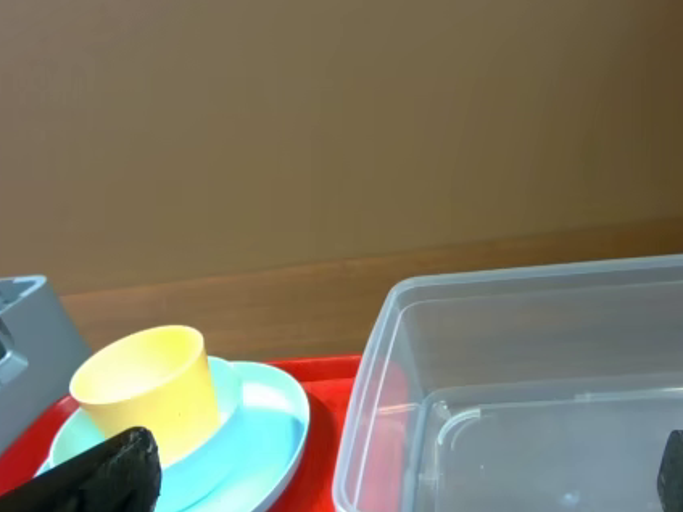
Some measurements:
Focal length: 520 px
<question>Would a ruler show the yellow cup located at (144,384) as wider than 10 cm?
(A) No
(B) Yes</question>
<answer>A</answer>
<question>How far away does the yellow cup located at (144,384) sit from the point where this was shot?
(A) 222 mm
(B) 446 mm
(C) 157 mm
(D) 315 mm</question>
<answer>D</answer>
